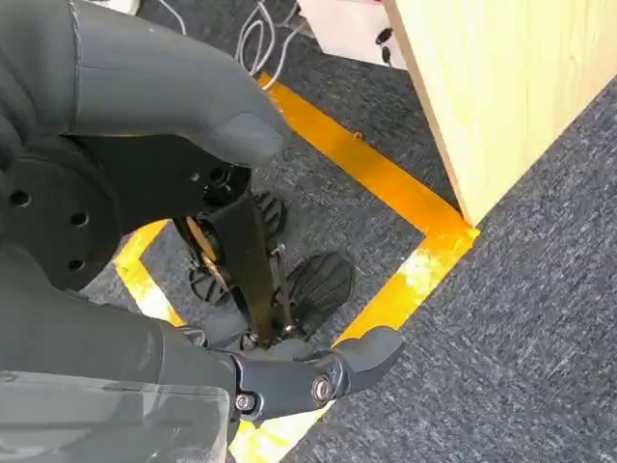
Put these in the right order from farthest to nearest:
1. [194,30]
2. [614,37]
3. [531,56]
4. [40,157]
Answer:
[194,30] → [614,37] → [531,56] → [40,157]

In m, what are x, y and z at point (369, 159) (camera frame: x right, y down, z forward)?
(0.110, -0.131, 0.764)

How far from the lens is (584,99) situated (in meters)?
0.612

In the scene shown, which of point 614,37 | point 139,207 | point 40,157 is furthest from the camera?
point 614,37

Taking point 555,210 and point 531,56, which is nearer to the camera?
point 531,56

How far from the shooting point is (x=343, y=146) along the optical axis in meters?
0.798

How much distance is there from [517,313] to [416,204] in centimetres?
22.3

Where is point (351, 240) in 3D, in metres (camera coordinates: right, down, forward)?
(0.073, 0.016, 0.727)

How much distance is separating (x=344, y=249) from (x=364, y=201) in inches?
3.67

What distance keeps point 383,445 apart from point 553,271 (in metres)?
0.342

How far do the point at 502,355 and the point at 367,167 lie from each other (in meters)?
0.374

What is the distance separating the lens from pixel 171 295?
0.846 meters

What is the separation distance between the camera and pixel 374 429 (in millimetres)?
611

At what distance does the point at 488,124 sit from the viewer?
1.516 feet

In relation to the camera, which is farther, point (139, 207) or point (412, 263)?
point (412, 263)

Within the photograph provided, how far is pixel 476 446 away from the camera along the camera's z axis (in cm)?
55.6

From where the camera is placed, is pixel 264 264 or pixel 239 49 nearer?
pixel 264 264

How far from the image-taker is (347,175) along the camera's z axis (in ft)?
2.538

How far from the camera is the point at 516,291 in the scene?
59.7cm

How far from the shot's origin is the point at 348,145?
0.793 meters

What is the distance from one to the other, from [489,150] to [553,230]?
18.7 cm

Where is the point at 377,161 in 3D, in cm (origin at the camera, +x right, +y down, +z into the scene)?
(12.3, -12.6, 75.7)

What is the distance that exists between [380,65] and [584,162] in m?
0.405
